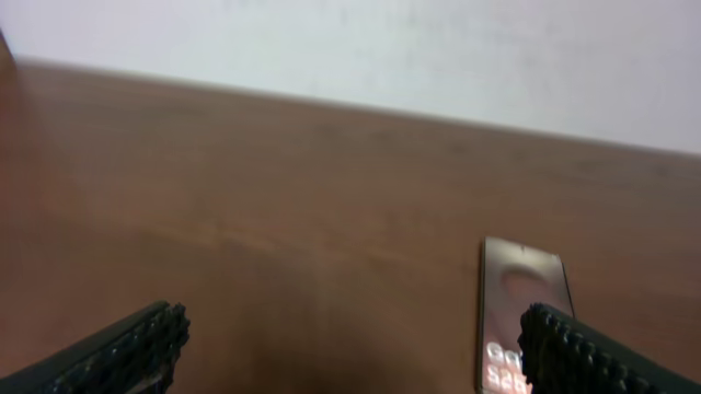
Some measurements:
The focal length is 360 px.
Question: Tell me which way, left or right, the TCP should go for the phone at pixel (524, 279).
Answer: right

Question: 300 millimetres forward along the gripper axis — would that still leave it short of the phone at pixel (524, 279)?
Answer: no

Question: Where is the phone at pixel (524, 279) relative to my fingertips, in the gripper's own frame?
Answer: right by 156 millimetres, down by 136 millimetres and forward by 186 millimetres

